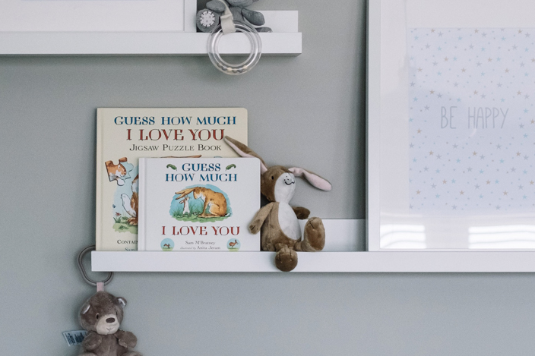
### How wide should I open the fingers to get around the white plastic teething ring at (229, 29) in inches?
3.0

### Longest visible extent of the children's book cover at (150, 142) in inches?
10.2

